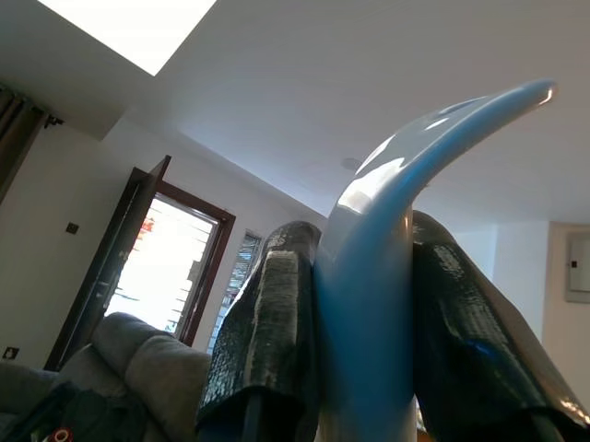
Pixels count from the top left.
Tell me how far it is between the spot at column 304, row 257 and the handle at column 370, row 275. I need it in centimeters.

That's roughly 1.4 centimetres.

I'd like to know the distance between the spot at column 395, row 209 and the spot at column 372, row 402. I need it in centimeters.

It comes to 3.6 centimetres.

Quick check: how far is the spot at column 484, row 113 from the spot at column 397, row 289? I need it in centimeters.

3.4 centimetres

